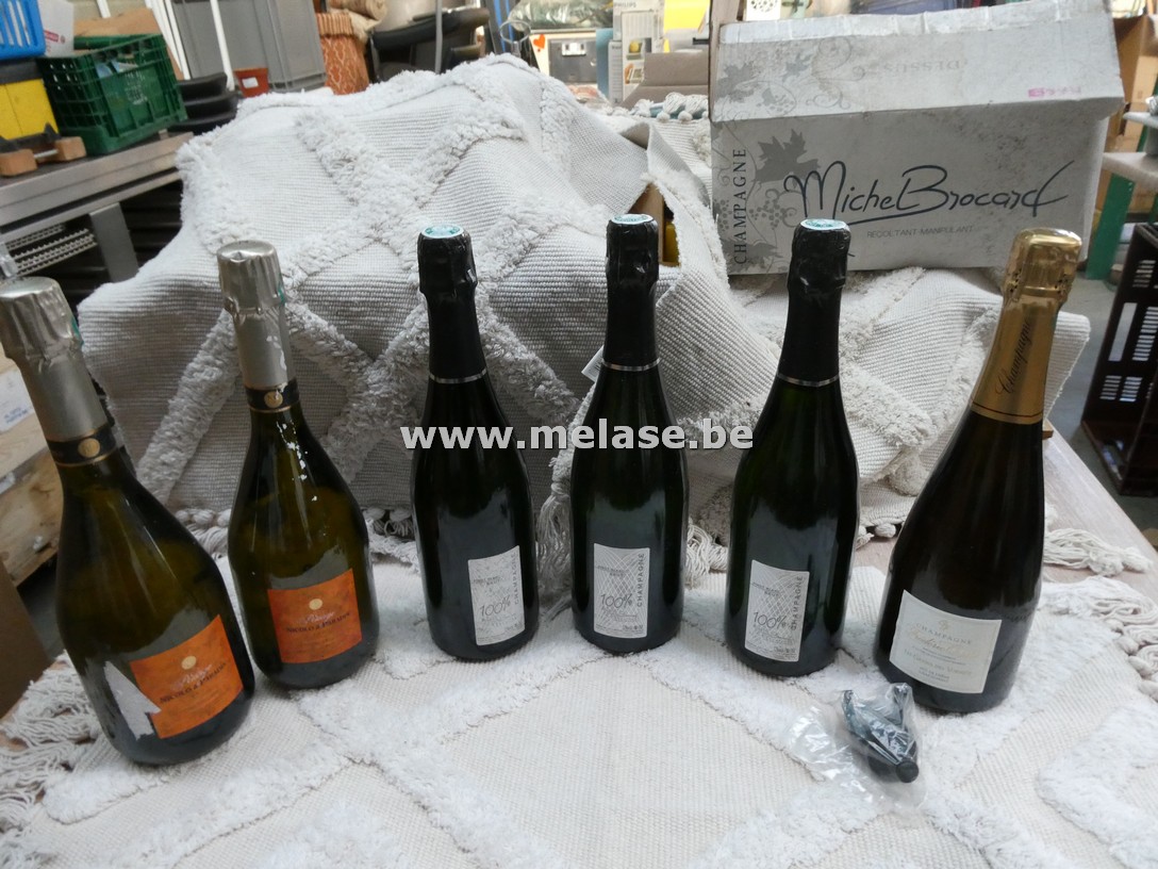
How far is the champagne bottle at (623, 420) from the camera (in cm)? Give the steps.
Opposite edges: (626, 215), (626, 655)
Actual size ≈ 31.5 cm
Size in the image = 655 − 215 = 440 px
Focal length ≈ 800 px
Distance from the camera = focal length × actual size / size in the image = 800 × 31.5 / 440 = 57.3 cm
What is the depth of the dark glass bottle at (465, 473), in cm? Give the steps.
Opposite edges: (441, 227), (490, 661)
Actual size ≈ 31.3 cm
Size in the image = √((490 − 441)² + (661 − 227)²) = 437 px
Distance from the camera = focal length × actual size / size in the image = 800 × 31.3 / 437 = 57.3 cm
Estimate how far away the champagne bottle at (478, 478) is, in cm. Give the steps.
Opposite edges: (445, 226), (489, 661)
Actual size ≈ 31.4 cm
Size in the image = √((489 − 445)² + (661 − 226)²) = 437 px
Distance from the camera = focal length × actual size / size in the image = 800 × 31.4 / 437 = 57.5 cm
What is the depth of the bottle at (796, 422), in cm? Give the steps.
Opposite edges: (814, 220), (782, 678)
Actual size ≈ 31.4 cm
Size in the image = √((814 − 782)² + (678 − 220)²) = 459 px
Distance from the camera = focal length × actual size / size in the image = 800 × 31.4 / 459 = 54.7 cm
